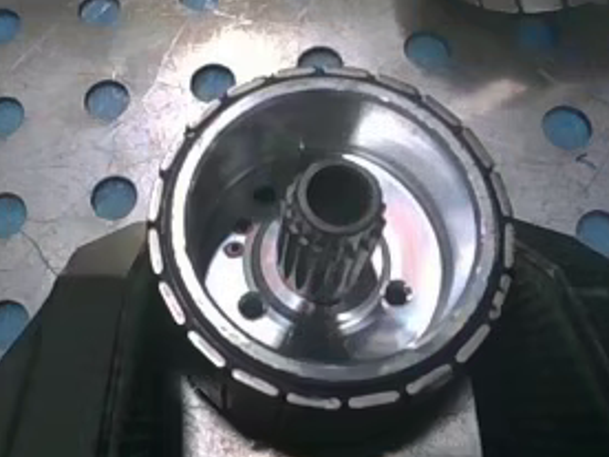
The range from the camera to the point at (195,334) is 9.4 cm.
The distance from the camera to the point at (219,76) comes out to 12.4 cm.
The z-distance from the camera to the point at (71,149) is 12.0 cm.
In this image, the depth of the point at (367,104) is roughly 10.4 cm.
